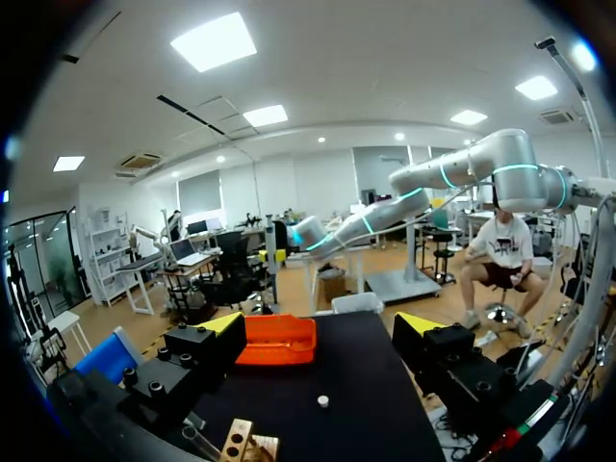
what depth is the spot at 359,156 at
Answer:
16.6 feet
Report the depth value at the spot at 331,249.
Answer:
2.4 feet
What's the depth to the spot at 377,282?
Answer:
8.1 feet
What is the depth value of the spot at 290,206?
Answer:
17.0 feet
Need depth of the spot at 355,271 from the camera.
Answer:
10.5 feet
